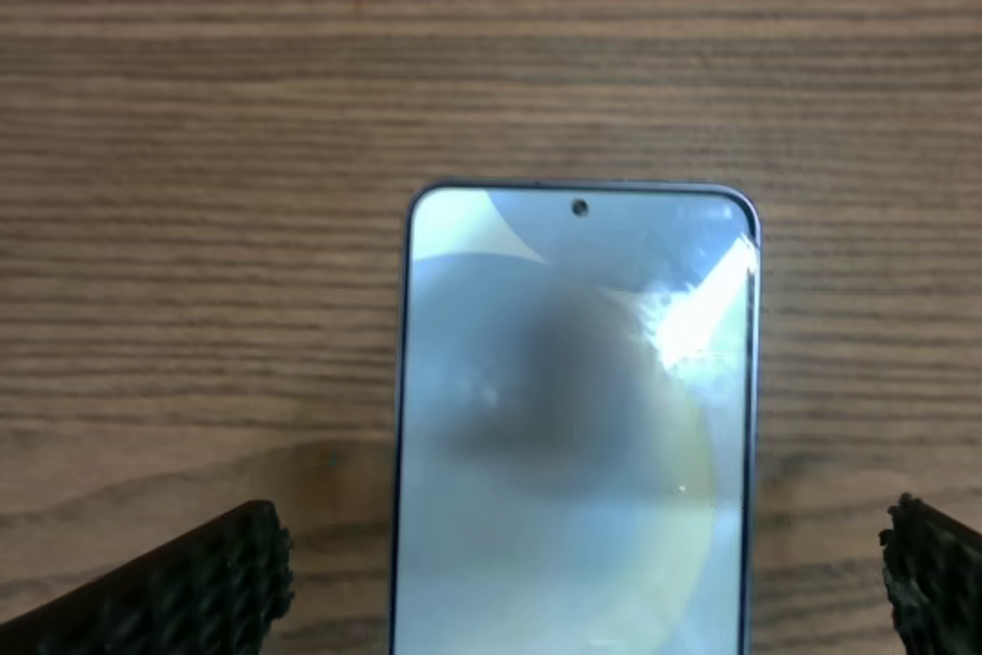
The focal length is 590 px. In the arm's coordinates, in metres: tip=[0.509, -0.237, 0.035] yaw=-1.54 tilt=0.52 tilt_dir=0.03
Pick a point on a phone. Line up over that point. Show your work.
Phone: at (575, 393)
Where the gripper would land: (565, 502)
Gap right in the image ≈ 0.002 m
Gap up in the image ≈ 0.022 m
Image right, in the arm's axes = (cos(yaw), sin(yaw)) = (cos(-1.54), sin(-1.54)) = (0.031, -1.000)
Image up, in the arm's axes = (-sin(yaw), cos(yaw)) = (1.000, 0.031)
Move = gap right × image right + gap up × image up = 0.002 × (0.031, -1.000) + 0.022 × (1.000, 0.031) = (0.022, -0.001) m
Target = tip + move = (0.509, -0.237) + (0.022, -0.001) = (0.531, -0.238) m
Distance to move = √(0.022² + (-0.001)²) = 0.022 m
Lined up to begin with (within 0.02 m)? 0.022 ≥ 0.02, so no
